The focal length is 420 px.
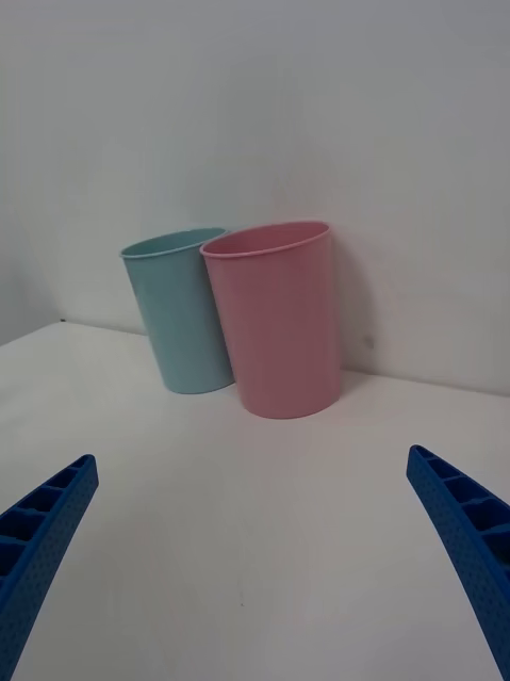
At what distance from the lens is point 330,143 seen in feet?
1.636

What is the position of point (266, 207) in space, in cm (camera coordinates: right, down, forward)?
(1.6, -18.8, 59.2)

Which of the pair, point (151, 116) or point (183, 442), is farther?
point (151, 116)

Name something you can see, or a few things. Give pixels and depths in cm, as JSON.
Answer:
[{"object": "light blue bin", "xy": [179, 310], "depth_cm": 58.7}]

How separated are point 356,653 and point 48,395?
24.77 inches

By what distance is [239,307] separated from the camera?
19.27 inches

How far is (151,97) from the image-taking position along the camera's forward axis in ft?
2.091

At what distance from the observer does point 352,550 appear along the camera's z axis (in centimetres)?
34.9

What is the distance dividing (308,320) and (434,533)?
0.251m

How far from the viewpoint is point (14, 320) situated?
133.9 centimetres

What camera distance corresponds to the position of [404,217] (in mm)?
485

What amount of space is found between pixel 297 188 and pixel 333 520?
402mm

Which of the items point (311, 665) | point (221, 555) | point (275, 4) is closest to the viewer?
point (311, 665)

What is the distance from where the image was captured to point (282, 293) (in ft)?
1.543

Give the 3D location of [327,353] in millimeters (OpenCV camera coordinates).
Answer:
(90, 16, 525)

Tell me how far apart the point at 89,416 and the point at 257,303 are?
339mm

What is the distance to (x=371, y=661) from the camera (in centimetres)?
27.1

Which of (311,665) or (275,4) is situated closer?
(311,665)
